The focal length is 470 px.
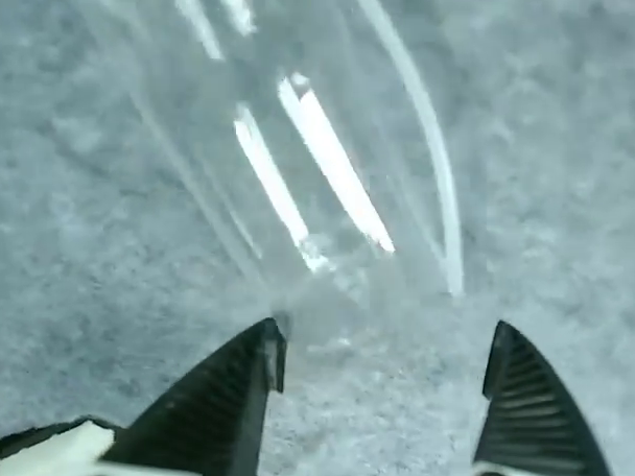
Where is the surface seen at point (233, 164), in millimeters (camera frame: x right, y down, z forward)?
(-21, -19, 121)

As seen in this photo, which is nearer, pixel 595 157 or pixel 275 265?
pixel 595 157

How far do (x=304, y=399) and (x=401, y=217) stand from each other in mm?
71

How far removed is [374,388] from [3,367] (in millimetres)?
120

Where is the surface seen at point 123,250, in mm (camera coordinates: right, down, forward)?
(-54, 3, 134)

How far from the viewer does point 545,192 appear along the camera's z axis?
0.386 feet

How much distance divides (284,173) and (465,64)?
0.050 metres

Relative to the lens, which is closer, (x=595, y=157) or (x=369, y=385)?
(x=595, y=157)

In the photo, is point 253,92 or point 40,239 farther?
point 40,239

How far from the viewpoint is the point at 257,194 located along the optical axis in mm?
124

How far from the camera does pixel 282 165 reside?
12.0 cm

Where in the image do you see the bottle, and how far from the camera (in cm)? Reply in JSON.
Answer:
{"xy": [320, 180], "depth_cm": 12.1}

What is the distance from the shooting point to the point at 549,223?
0.398 ft

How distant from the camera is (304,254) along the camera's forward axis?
5.15 inches

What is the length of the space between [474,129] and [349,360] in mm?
78

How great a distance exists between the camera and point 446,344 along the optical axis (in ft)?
0.463

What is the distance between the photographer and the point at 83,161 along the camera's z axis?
4.84 inches

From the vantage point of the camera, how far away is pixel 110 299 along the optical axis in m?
0.141
